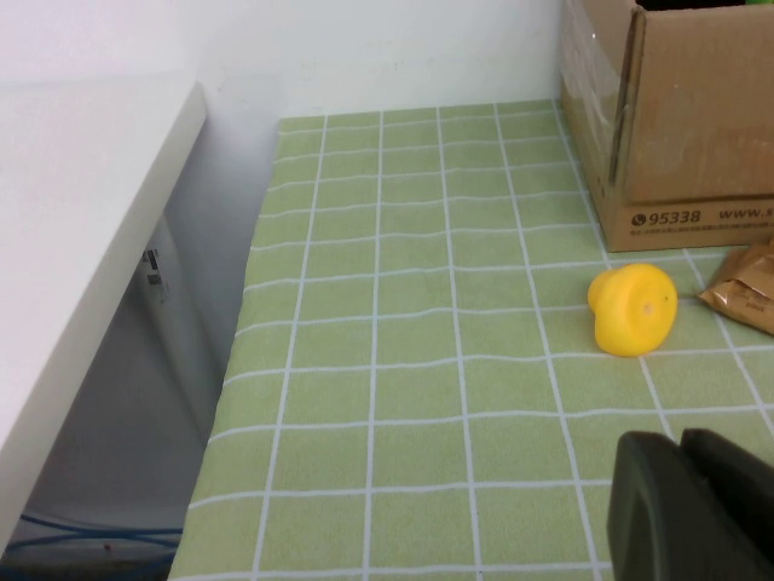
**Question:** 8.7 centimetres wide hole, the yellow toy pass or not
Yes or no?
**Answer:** yes

